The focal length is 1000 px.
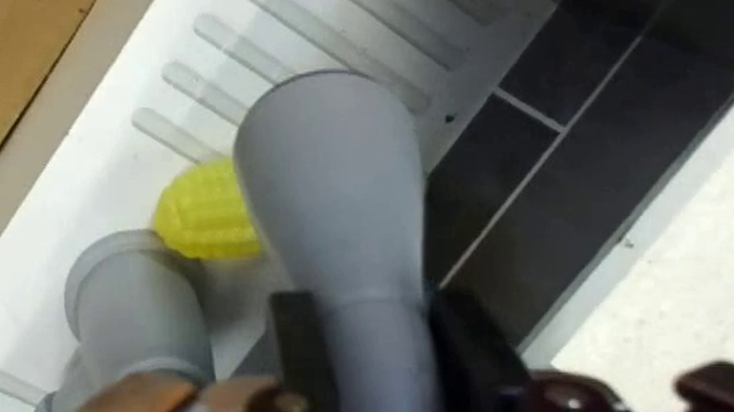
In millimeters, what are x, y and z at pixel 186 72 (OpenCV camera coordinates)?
(-60, -44, 329)

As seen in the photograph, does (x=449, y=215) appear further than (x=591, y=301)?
Yes

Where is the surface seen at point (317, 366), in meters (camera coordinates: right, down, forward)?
(-0.007, 0.022, 0.137)

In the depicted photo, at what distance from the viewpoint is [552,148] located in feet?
1.068

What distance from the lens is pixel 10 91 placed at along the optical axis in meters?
0.405

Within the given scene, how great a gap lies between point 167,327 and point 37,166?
8.2 cm

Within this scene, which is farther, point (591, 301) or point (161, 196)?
point (161, 196)

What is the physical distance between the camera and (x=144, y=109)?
1.079ft

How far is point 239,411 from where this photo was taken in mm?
127

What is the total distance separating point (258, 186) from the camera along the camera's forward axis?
0.616 feet

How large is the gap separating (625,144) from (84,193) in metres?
0.172

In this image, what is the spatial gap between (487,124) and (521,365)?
22.5cm

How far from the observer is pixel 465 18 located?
356mm

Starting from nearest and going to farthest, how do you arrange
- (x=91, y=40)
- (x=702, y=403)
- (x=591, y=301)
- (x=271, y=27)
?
(x=702, y=403)
(x=591, y=301)
(x=271, y=27)
(x=91, y=40)

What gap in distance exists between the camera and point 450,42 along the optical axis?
1.173 feet

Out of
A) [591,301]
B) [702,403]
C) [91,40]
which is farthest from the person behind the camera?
[91,40]

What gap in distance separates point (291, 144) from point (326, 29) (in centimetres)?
16.2

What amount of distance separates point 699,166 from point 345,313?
0.488 feet

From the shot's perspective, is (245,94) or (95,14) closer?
(245,94)

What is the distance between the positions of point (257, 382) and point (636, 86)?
20.8 centimetres

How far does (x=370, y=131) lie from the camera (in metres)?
0.187

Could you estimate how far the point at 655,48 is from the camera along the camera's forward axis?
0.310m

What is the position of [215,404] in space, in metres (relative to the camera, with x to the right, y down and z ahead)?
(-0.020, 0.026, 0.130)
